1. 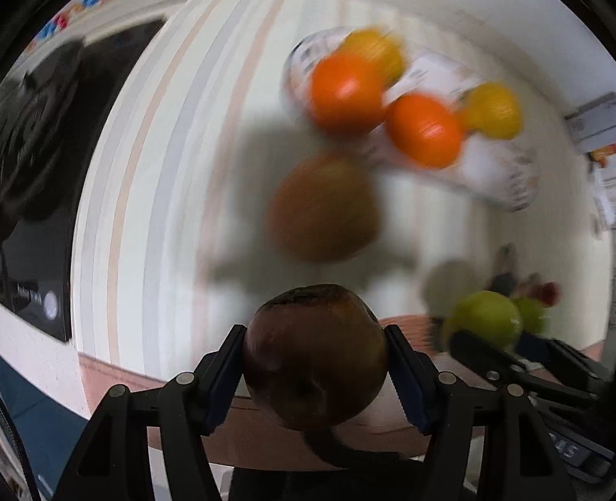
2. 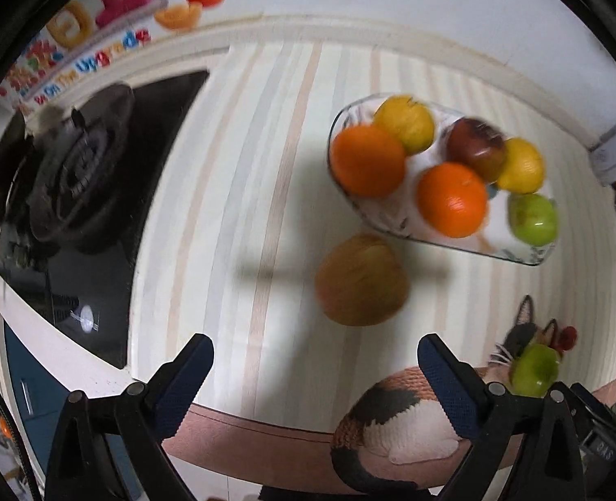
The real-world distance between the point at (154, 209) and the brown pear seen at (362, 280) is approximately 22.4 cm.
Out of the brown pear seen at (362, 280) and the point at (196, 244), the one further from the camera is the point at (196, 244).
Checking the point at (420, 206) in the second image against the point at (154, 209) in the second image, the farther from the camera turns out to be the point at (154, 209) in the second image.
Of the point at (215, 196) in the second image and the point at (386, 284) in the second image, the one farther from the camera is the point at (215, 196) in the second image.
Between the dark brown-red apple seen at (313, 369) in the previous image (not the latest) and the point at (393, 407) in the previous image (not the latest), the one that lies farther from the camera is the point at (393, 407) in the previous image (not the latest).
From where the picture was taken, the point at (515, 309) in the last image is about 19.2 cm away.
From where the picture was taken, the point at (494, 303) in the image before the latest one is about 11.1 cm away.
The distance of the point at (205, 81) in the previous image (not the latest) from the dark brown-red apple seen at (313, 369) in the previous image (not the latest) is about 23.1 cm.
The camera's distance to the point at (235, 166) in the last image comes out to 23.5 cm.
